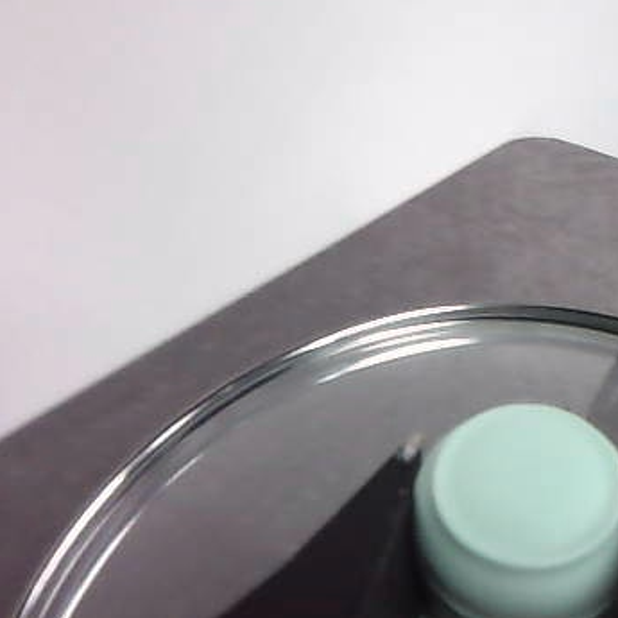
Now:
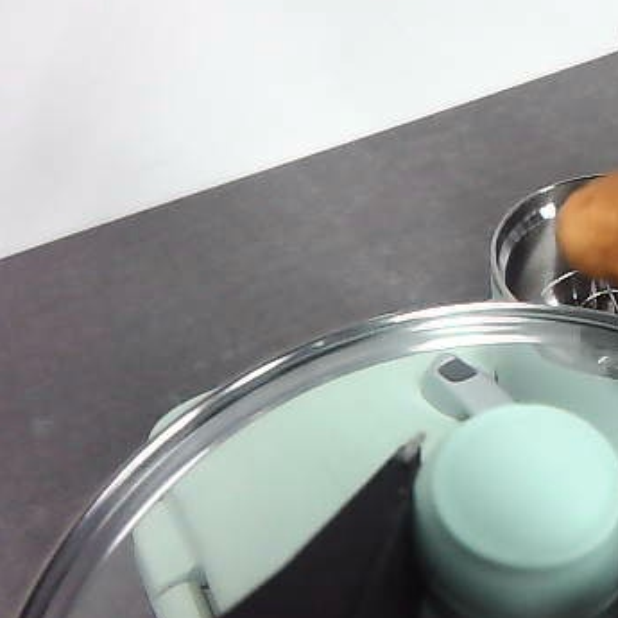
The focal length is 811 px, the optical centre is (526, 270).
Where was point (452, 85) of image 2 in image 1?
[134, 327]
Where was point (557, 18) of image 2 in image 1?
[271, 212]
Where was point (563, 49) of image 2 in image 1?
[285, 245]
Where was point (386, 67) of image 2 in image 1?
[20, 333]
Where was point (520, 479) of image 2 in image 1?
moved
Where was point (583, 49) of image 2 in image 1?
[311, 238]
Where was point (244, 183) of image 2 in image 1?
out of view
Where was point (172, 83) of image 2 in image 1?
out of view
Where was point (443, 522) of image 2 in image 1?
moved
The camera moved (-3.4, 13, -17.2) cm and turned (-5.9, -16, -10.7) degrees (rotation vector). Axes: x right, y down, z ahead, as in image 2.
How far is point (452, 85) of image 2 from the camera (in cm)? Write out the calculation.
In image 1: (134, 327)
Lens distortion: small
Without the rotation = (134, 327) rotated by (5.9, 16, 10.7) degrees = (389, 195)
Parallax in y = 195 - 85 = 110 px
Pixels from centre = 195 - 270 = -75 px
Depth = (focal length × move down - pixels from centre × move ahead) / parallax = (811 × 13 - (-75) × (-17.2)) / 110 = (10543 - 1290) / 110 = 9253 / 110 = 84.1 cm
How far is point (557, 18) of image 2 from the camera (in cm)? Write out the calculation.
In image 1: (271, 212)
Lens distortion: small
Without the rotation = (271, 212) rotated by (5.9, 16, 10.7) degrees = (525, 107)
Parallax in y = 107 - 18 = 89 px
Pixels from centre = 107 - 270 = -163 px
Depth = (focal length × move down - pixels from centre × move ahead) / parallax = (811 × 13 - (-163) × (-17.2)) / 89 = (10543 - 2803.6) / 89 = 7739.4 / 89 = 87.0 cm
